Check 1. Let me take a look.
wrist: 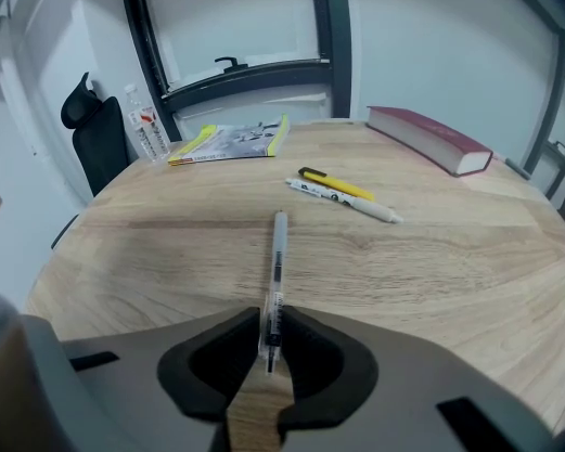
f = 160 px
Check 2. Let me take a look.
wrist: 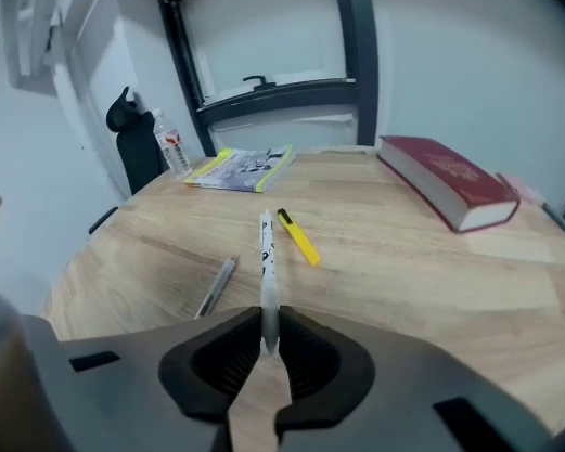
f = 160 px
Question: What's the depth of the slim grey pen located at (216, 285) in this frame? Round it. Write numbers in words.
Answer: seven inches

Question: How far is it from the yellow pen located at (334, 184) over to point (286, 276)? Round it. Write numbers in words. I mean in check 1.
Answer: five inches

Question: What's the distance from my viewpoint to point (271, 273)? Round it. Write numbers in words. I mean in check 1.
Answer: five inches

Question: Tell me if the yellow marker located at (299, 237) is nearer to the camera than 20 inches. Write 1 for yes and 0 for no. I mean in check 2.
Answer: 1

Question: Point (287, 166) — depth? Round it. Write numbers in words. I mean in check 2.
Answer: fifteen inches

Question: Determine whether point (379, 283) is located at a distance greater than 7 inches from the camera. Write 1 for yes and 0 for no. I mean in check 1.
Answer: 0

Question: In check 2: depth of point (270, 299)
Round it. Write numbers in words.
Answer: five inches

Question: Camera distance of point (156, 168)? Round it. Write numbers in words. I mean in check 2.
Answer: twenty-four inches

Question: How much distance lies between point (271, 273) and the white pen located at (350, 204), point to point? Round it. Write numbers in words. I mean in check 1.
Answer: four inches

